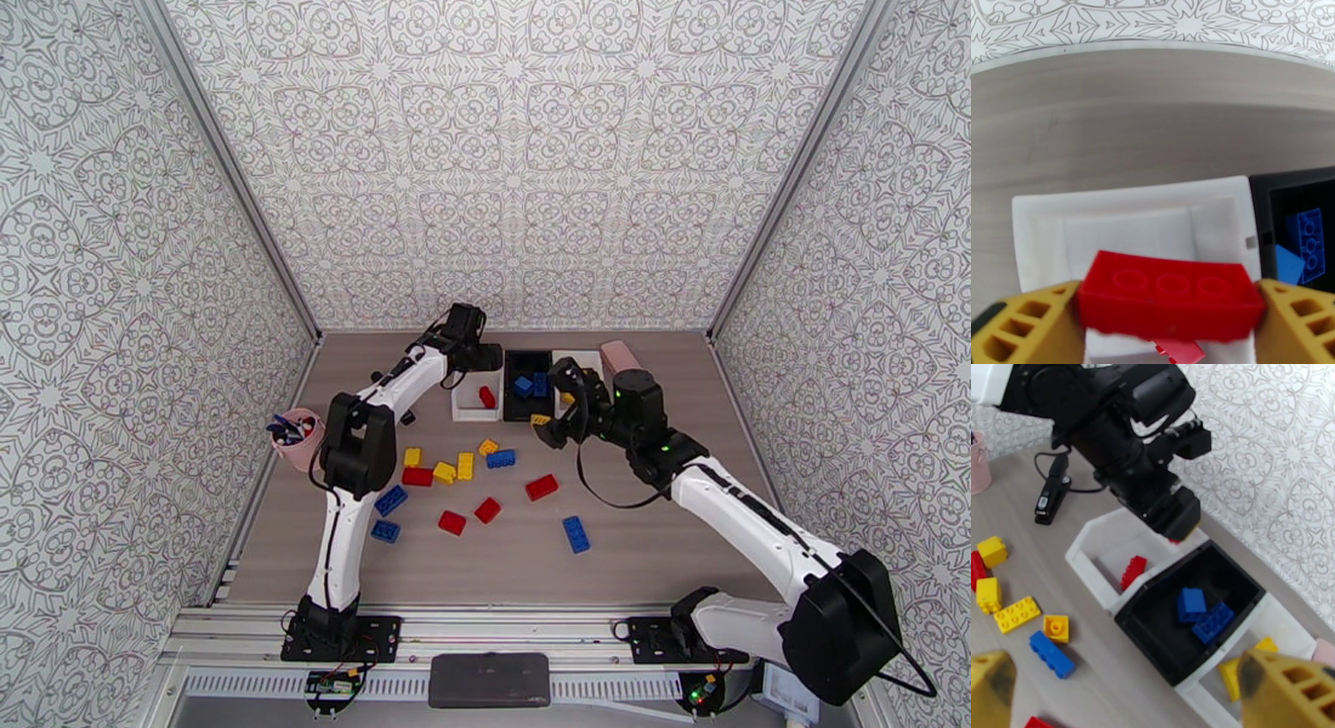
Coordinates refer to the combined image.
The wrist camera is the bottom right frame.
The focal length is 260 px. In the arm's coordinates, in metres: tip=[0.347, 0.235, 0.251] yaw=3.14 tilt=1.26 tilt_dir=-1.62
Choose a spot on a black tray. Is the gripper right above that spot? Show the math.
Black tray: at (1251, 589)
Going straight down, the gripper lands at: (1104, 719)
Error right in the picture ≈ 0.200 m
Error up in the picture ≈ 0.161 m
Picture right, in the arm's axes = (cos(yaw), sin(yaw)) = (cos(3.14), sin(3.14)) = (-1.000, 0.002)
Picture up, in the arm's axes = (-sin(yaw), cos(yaw)) = (-0.002, -1.000)
Move = error right · picture right + error up · picture up = 0.200 · (-1.000, 0.002) + 0.161 · (-0.002, -1.000) = (-0.200, -0.161) m
Target = tip + move = (0.347, 0.235) + (-0.200, -0.161) = (0.147, 0.074) m
Length of the move = √((-0.200)² + (-0.161)²) = 0.257 m
Lined up (within 0.02 m)? 0.257 ≥ 0.02, so no
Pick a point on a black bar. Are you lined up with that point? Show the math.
Black bar: at (1050, 494)
Going straight down, the gripper lands at: (1104, 719)
Error right in the picture ≈ -0.121 m
Error up in the picture ≈ 0.354 m
Picture right, in the arm's axes = (cos(yaw), sin(yaw)) = (cos(3.14), sin(3.14)) = (-1.000, 0.002)
Picture up, in the arm's axes = (-sin(yaw), cos(yaw)) = (-0.002, -1.000)
Move = error right · picture right + error up · picture up = -0.121 · (-1.000, 0.002) + 0.354 · (-0.002, -1.000) = (0.120, -0.354) m
Target = tip + move = (0.347, 0.235) + (0.120, -0.354) = (0.467, -0.119) m
Length of the move = √(0.120² + (-0.354)²) = 0.374 m
Lined up (within 0.02 m)? 0.374 ≥ 0.02, so no
